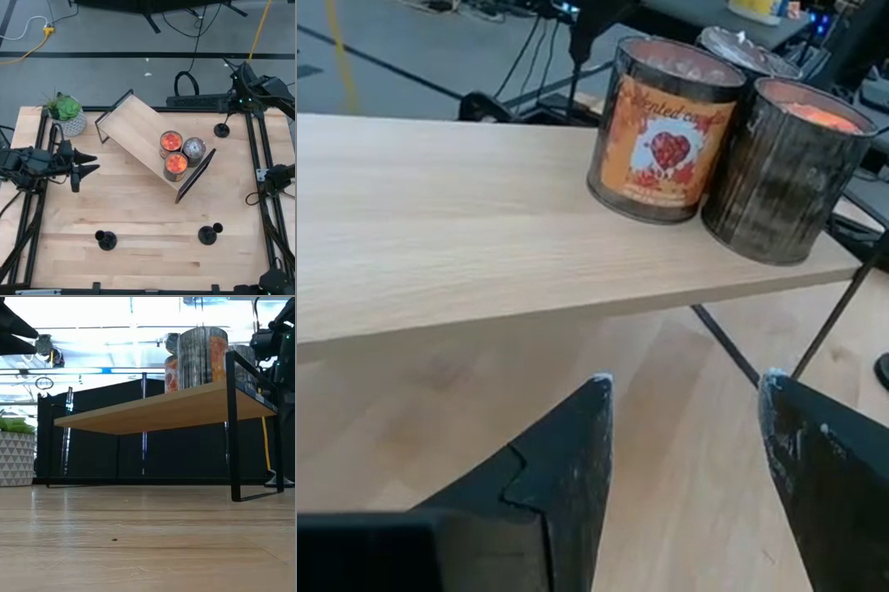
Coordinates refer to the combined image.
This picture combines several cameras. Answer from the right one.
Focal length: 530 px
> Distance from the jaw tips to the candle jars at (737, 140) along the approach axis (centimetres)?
22.4 centimetres.
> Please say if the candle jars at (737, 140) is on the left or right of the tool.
Right.
